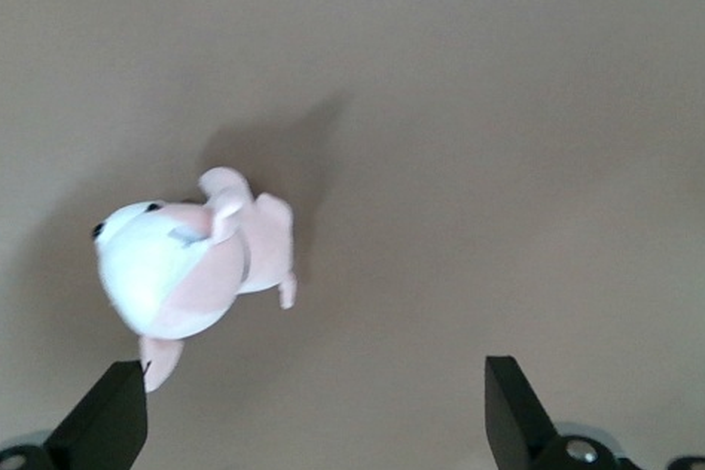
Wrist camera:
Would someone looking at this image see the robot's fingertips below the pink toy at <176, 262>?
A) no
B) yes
B
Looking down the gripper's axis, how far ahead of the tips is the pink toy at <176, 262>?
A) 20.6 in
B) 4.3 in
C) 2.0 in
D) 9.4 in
D
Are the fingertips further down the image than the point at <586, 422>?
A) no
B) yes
A
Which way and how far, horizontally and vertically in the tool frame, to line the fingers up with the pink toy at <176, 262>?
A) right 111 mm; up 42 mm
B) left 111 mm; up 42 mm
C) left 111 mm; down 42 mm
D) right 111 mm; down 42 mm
C
